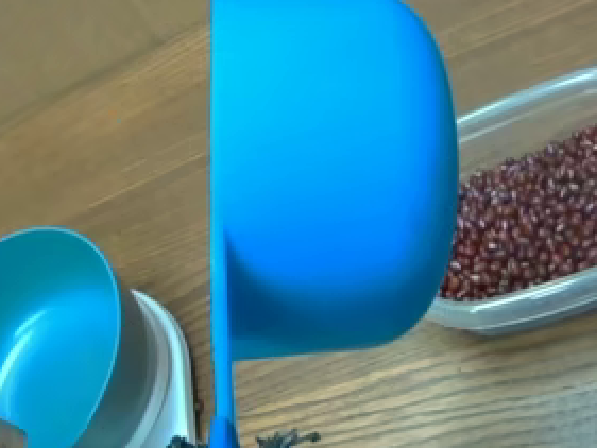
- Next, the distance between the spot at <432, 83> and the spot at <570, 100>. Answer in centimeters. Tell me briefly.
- Somewhere around 29.7cm.
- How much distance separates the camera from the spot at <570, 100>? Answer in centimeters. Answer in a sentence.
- It's roughly 37.9cm from the lens.
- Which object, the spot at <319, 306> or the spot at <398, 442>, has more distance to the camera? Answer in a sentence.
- The spot at <398, 442> is the farther one.
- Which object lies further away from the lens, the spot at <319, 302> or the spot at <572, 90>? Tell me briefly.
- The spot at <572, 90>.
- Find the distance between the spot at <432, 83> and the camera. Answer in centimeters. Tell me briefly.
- Approximately 11.2cm.
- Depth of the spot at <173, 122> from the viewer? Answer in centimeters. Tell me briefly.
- 58.4cm or so.
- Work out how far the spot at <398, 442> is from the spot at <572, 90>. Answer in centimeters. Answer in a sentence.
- My estimate is 21.1cm.
